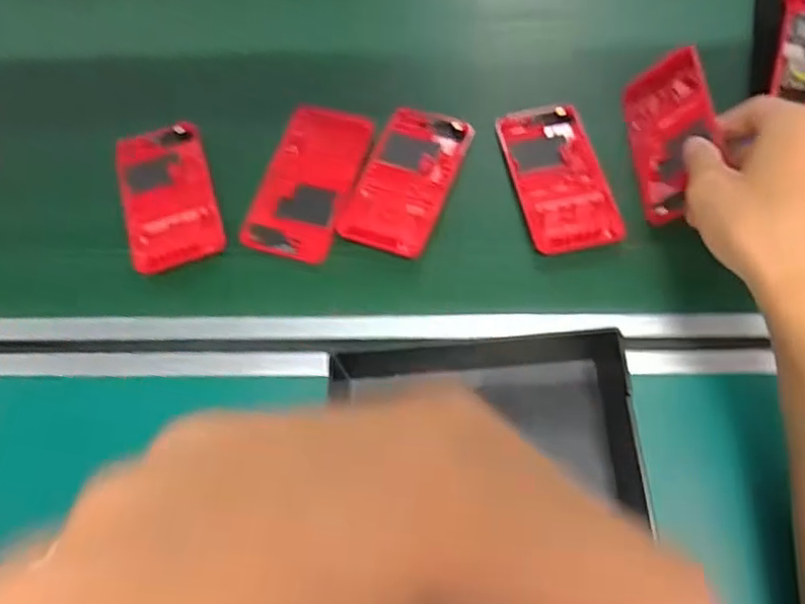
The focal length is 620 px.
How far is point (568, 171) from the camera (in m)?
0.440
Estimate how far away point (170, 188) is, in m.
0.441
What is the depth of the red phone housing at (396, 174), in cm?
44.8
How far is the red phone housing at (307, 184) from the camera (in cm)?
45.2
